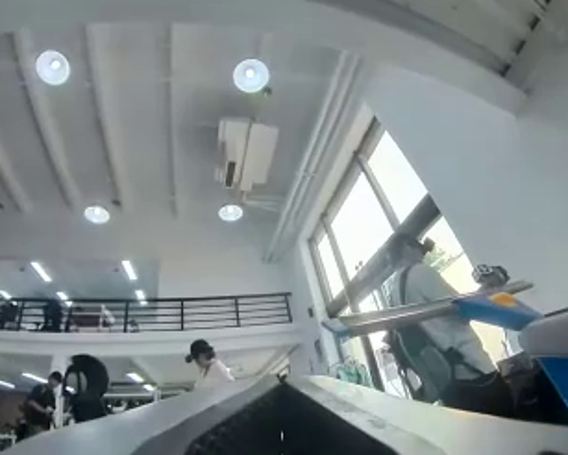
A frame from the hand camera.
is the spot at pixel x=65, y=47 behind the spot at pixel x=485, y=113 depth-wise Yes
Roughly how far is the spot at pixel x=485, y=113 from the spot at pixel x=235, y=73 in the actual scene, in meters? 3.41
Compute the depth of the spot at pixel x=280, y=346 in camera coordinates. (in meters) 6.40
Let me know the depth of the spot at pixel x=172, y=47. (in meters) 4.33
